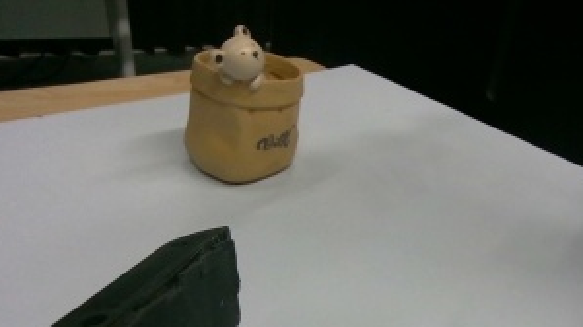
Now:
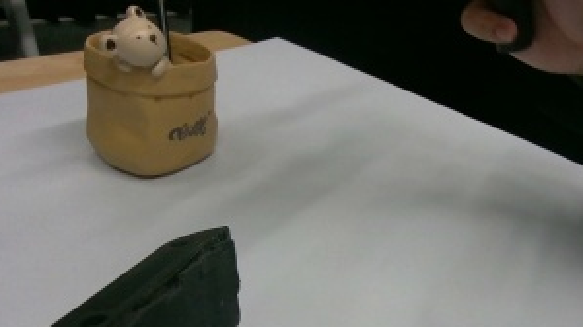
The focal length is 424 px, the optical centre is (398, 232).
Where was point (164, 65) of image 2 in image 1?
[260, 79]
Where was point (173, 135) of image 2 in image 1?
[261, 145]
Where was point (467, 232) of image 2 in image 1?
[536, 259]
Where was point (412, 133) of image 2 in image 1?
[480, 158]
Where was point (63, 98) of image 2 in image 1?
[167, 109]
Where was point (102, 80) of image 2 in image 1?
[205, 92]
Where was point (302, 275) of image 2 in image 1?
[372, 286]
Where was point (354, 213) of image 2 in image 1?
[423, 231]
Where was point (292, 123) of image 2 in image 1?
[364, 143]
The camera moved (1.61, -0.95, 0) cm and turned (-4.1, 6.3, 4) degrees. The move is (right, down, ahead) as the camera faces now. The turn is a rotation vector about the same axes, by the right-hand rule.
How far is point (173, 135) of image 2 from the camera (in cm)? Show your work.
Same point in image 1: (261, 145)
Lens distortion: small
Corrected for the turn = (261, 145) rotated by (4.1, -6.3, -4) degrees = (197, 120)
Parallax in x = 197 − 173 = 24 px
Pixels from centre = 197 − 398 = -201 px
Depth = (focal length × move right − pixels from centre × move ahead) / parallax = (424 × 1.61 − (-201) × 0) / 24 = (682.64 − 0) / 24 = 682.64 / 24 = 28.4 cm
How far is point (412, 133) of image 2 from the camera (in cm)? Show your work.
Same point in image 1: (480, 158)
Lens distortion: small
Corrected for the turn = (480, 158) rotated by (4.1, -6.3, -4) degrees = (427, 124)
Parallax in x = 427 − 412 = 15 px
Pixels from centre = 427 − 398 = 29 px
Depth = (focal length × move right − pixels from centre × move ahead) / parallax = (424 × 1.61 − 29 × 0) / 15 = (682.64 − 0) / 15 = 682.64 / 15 = 45.5 cm
